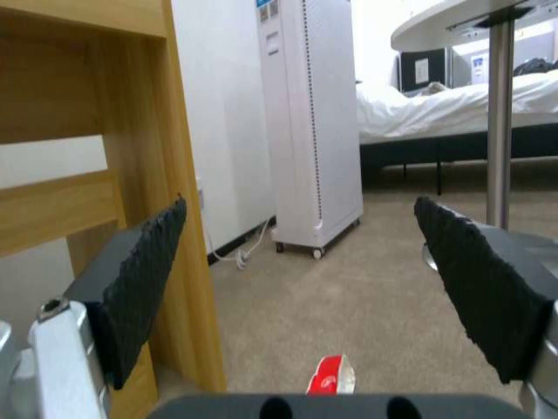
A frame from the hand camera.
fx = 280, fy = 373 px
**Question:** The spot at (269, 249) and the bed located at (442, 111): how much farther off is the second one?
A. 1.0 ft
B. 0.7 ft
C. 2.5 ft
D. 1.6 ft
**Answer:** A. 1.0 ft

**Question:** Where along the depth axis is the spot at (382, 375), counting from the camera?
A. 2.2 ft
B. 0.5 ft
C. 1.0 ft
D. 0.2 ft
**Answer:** A. 2.2 ft

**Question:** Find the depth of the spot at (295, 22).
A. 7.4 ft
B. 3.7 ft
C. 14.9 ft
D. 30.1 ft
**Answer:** B. 3.7 ft

